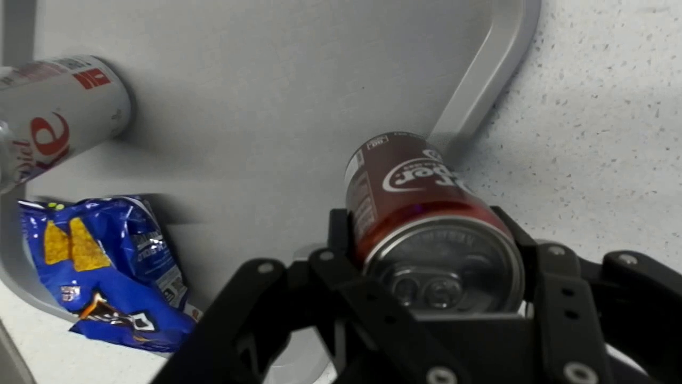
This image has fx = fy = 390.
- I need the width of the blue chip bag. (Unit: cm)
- Around 10.3 centimetres.
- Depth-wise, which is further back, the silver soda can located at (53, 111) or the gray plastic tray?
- The gray plastic tray.
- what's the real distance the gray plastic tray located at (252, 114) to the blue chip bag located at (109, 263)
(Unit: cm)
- Around 14.5 centimetres.
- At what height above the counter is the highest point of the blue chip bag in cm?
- Around 5.7 centimetres.
